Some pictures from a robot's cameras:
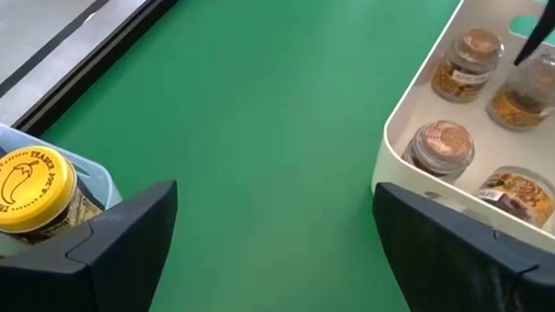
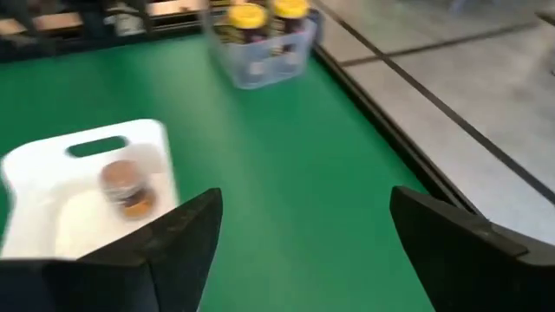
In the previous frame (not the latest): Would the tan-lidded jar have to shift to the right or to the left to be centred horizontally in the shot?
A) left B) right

A)

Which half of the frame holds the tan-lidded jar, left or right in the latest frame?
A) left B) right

A)

